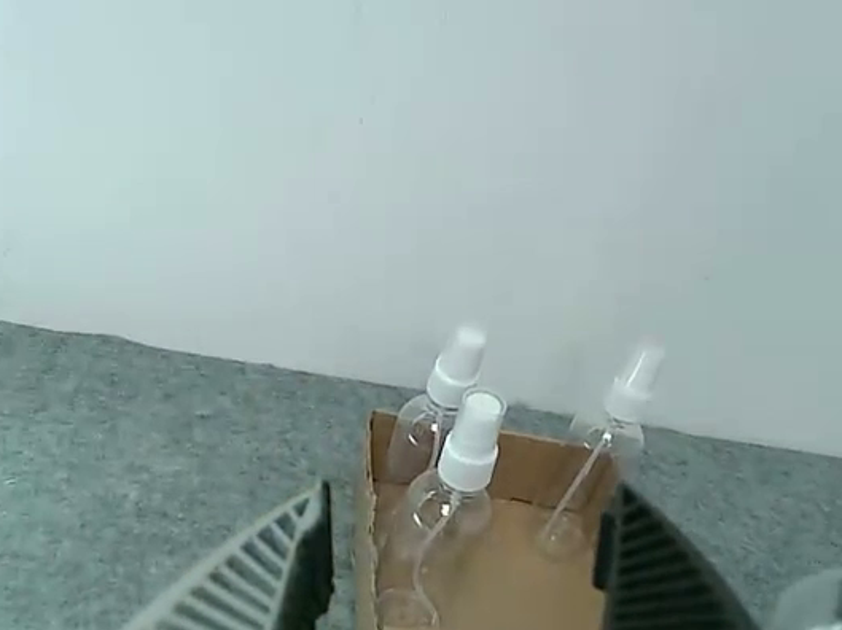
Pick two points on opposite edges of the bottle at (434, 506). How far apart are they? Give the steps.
Real size ≈ 3.8 cm
Endpoints: (406, 492), (483, 531)
Size in pixels = √((483 − 406)² + (531 − 492)²) = 86 px
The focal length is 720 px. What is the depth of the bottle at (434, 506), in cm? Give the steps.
Depth = focal length × real size / size in pixels = 720 × 3.8 / 86 = 31.8 cm
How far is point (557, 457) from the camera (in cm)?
43.9
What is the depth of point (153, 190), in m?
0.46
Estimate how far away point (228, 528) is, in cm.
39.4
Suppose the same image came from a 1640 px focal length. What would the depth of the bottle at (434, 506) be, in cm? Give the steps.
Depth = focal length × real size / size in pixels = 1640 × 3.8 / 86 = 72.5 cm
